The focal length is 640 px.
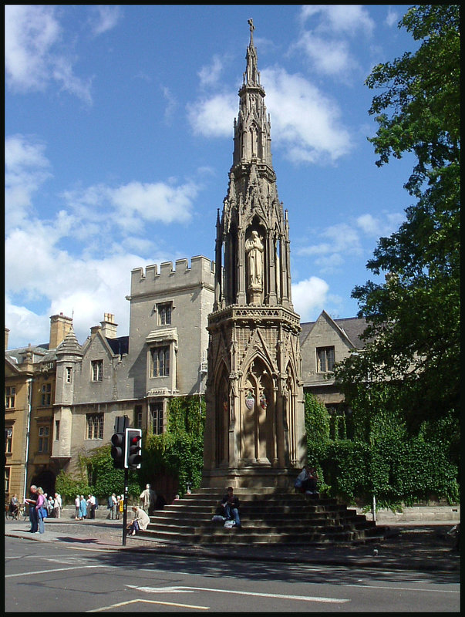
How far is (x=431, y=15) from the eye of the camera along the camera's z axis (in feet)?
48.5

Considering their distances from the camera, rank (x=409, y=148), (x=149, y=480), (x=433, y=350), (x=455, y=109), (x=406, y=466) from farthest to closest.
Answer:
(x=149, y=480), (x=406, y=466), (x=409, y=148), (x=433, y=350), (x=455, y=109)

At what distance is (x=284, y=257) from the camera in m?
21.9

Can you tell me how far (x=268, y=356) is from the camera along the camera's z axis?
789 inches

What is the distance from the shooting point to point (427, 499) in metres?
30.8

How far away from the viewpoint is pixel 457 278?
1534 cm

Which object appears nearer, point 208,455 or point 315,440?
point 208,455

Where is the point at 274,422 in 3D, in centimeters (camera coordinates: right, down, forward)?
(128, 349, 1973)

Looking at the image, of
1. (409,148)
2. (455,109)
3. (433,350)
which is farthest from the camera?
(409,148)

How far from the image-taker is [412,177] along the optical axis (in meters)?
22.1

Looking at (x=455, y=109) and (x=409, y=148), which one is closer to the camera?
(x=455, y=109)

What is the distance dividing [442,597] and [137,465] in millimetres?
9434

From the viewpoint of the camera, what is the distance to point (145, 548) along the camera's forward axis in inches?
616

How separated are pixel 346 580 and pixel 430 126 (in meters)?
11.5

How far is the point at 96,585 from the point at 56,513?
28.6 metres

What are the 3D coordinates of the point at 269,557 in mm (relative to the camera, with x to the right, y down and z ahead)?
(790, 5322, 13719)

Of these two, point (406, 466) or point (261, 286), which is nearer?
point (261, 286)

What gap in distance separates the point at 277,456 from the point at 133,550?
5588mm

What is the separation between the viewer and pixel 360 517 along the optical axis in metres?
19.7

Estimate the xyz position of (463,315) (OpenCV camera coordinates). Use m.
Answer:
(3.49, 0.11, 9.70)

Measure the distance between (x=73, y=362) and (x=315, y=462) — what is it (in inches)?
733

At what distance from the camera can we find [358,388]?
712 inches

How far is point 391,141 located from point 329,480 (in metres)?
18.7
